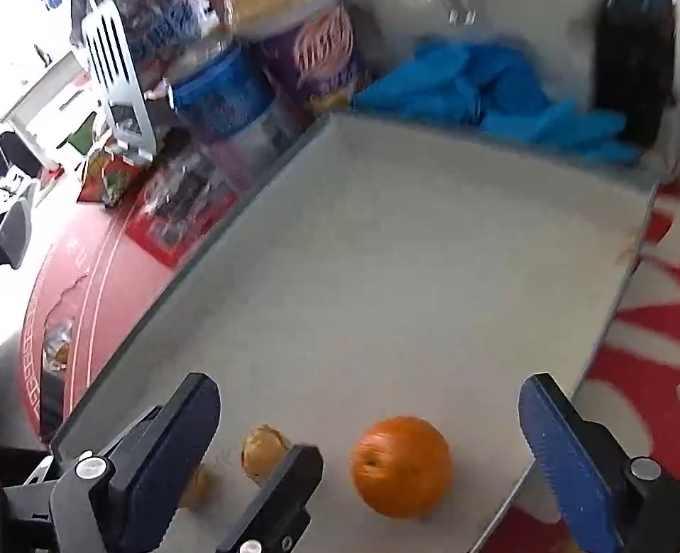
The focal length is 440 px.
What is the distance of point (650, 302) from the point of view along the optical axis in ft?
0.513

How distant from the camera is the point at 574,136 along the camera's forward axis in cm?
19.0

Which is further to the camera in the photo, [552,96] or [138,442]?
[552,96]

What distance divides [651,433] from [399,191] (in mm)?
184

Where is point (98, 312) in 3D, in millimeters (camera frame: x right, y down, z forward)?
(-201, 31, 324)

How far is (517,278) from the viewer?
0.189 m

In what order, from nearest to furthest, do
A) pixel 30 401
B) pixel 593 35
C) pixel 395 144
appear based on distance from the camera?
pixel 593 35
pixel 395 144
pixel 30 401

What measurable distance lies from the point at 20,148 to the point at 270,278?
2541 mm

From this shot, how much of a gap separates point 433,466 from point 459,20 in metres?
0.219

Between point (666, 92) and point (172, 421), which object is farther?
point (666, 92)

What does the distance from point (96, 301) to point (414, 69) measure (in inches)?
12.02

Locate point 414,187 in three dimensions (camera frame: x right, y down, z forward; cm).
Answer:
(4.3, -5.1, 24.7)

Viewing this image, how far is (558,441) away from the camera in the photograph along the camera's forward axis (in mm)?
85

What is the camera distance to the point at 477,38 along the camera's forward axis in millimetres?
210

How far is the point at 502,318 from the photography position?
18.2 cm

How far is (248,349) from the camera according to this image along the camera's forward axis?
0.752 ft

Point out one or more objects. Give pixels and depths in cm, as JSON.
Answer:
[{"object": "orange", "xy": [401, 467], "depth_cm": 13.4}, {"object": "tray", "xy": [435, 271], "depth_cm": 21.0}]

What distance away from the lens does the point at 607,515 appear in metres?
0.060
